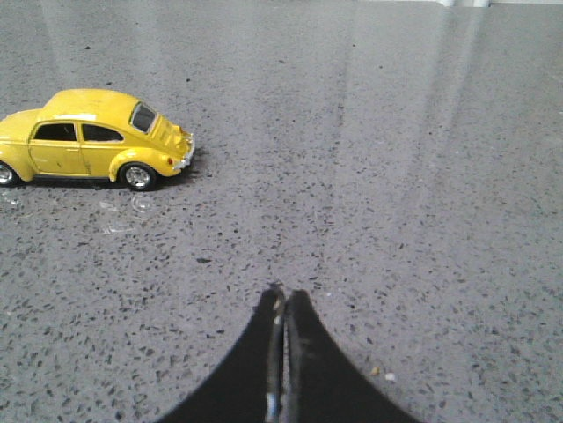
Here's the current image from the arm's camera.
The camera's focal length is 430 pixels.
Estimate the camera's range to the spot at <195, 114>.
about 30.3 cm
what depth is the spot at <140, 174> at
about 22.2 cm
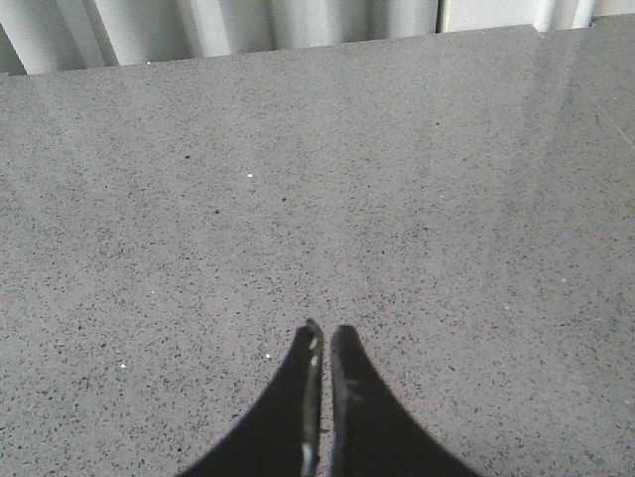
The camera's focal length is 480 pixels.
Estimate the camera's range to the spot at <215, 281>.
about 37.1 cm
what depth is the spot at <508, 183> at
about 42.4 cm
